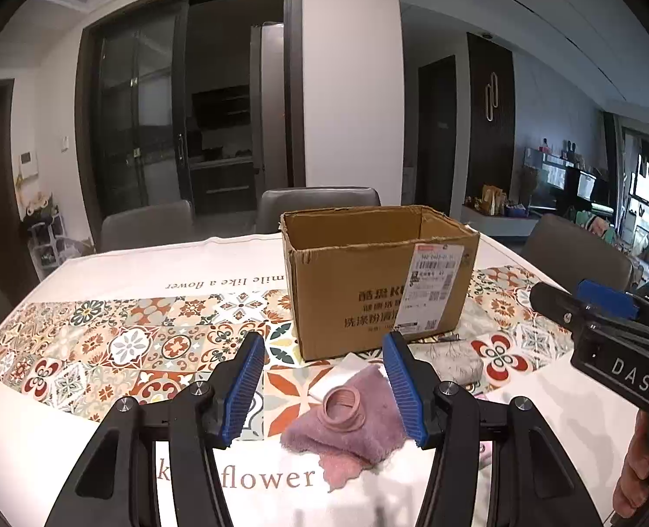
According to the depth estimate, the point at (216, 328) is 37.6 cm from the camera.
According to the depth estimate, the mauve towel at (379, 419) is 21.9 cm from the camera.
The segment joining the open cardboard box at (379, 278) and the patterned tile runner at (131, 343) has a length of 38.3 cm.
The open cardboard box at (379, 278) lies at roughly 28.1 cm from the camera.
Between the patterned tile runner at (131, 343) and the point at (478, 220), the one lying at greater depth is the point at (478, 220).
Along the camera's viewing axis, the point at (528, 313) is 37.6 cm out.
